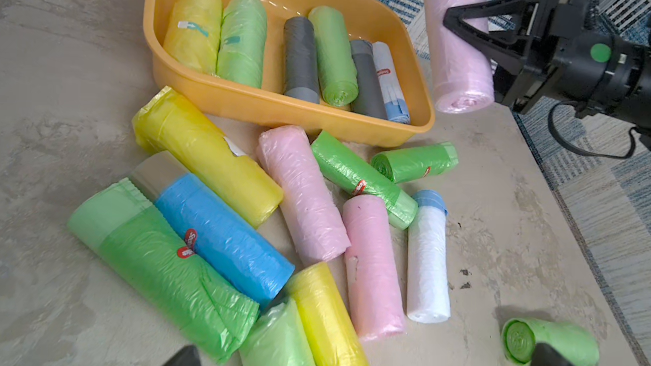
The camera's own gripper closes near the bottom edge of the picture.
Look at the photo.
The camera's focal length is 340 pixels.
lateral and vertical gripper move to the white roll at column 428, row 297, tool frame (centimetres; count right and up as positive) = (6, -19)
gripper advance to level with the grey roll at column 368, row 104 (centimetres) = 38
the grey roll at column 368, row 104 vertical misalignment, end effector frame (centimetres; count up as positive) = -5
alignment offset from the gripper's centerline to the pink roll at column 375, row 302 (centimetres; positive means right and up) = (1, -16)
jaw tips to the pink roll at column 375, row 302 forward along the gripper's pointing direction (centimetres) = 16
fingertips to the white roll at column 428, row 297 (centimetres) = 28
